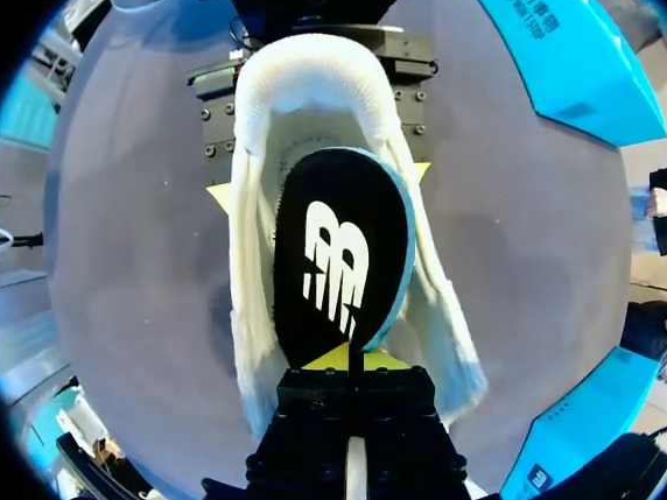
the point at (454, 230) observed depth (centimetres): 17.2
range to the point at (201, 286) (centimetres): 16.5
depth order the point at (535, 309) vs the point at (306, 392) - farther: point at (535, 309)
